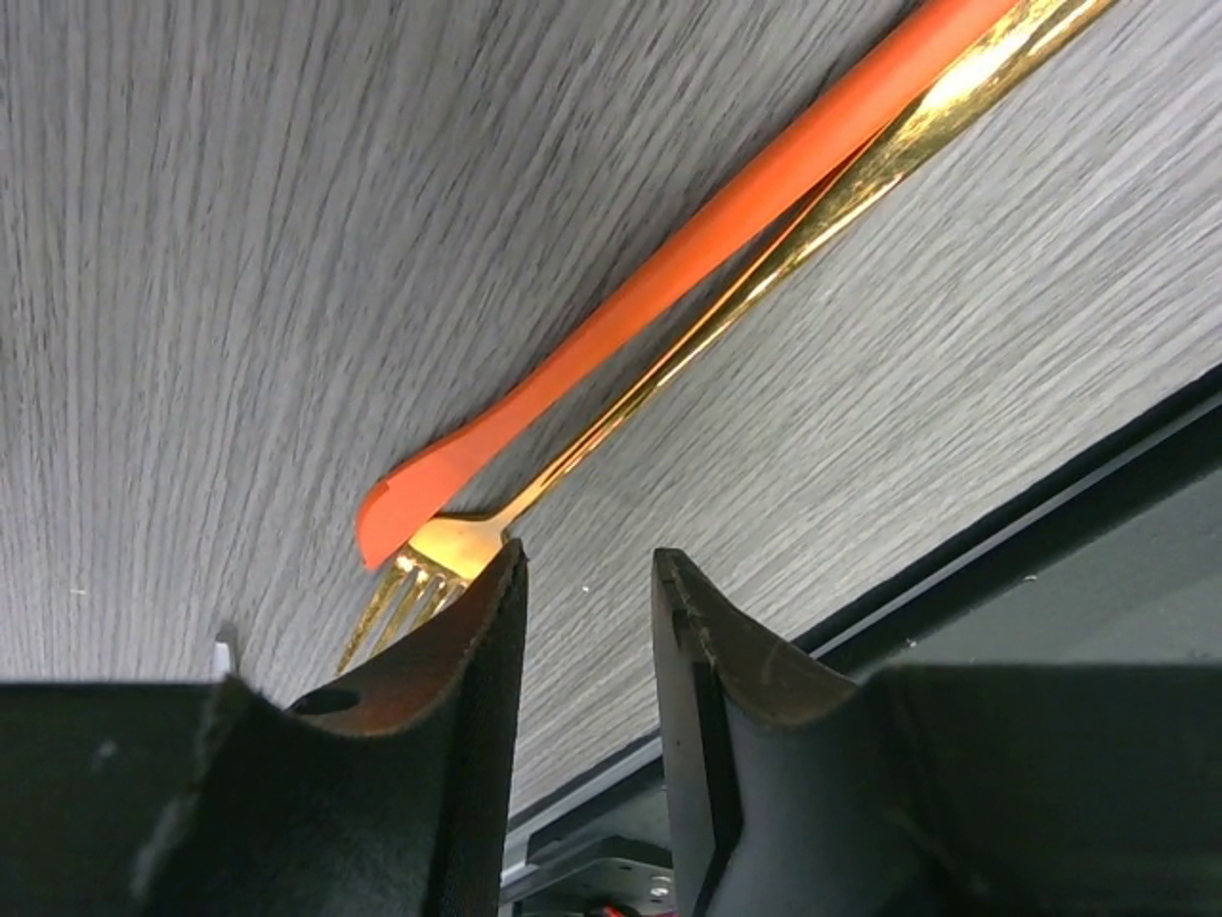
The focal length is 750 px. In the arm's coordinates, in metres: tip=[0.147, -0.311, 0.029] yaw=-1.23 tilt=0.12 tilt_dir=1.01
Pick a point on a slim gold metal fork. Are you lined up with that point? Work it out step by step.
Slim gold metal fork: pixel (451, 549)
Going straight down, the gripper lands at: (602, 493)
Gap right in the picture ≈ -0.035 m
Gap up in the picture ≈ -0.019 m
Picture right, in the arm's axes = (cos(yaw), sin(yaw)) = (cos(-1.23), sin(-1.23)) = (0.334, -0.942)
Picture up, in the arm's axes = (-sin(yaw), cos(yaw)) = (0.942, 0.334)
Move = gap right * picture right + gap up * picture up = -0.035 * (0.334, -0.942) + (-0.019) * (0.942, 0.334) = (-0.030, 0.027) m
Goal = tip + move = (0.147, -0.311) + (-0.030, 0.027) = (0.117, -0.284) m
Length of the move = sqrt((-0.030)^2 + 0.027^2) = 0.040 m
Lined up (within 0.02 m)? 0.040 >= 0.02, so no
